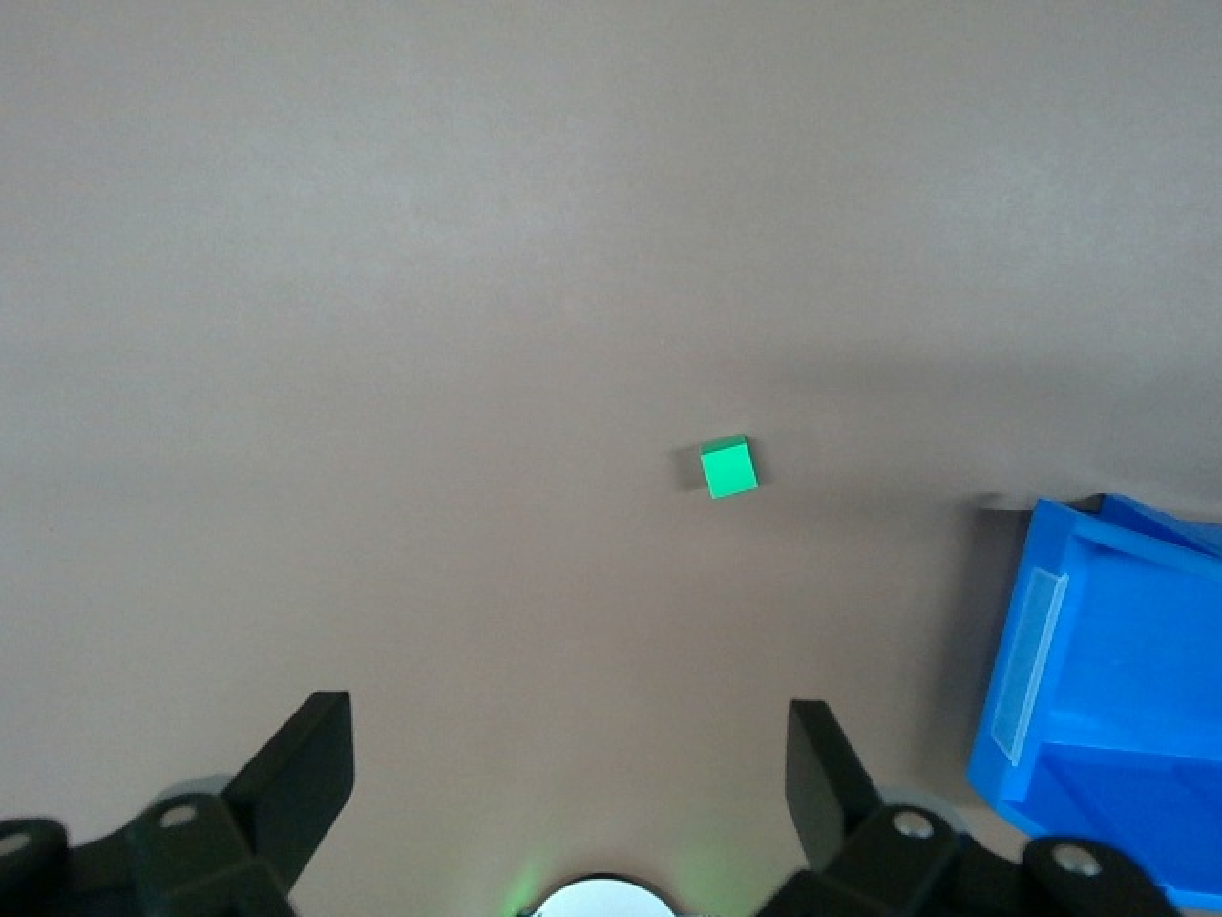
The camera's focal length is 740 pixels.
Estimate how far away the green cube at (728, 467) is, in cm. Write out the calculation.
Actual size ≈ 4.1 cm
Edge pixels: (721, 439), (735, 491)
Size in the image = √((735 − 721)² + (491 − 439)²) = 54 px
Distance = focal length × actual size / size in the image = 740 × 4.1 / 54 = 56.2 cm
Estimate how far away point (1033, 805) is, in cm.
55.5
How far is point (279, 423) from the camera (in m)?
0.585
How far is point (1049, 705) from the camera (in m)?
0.539
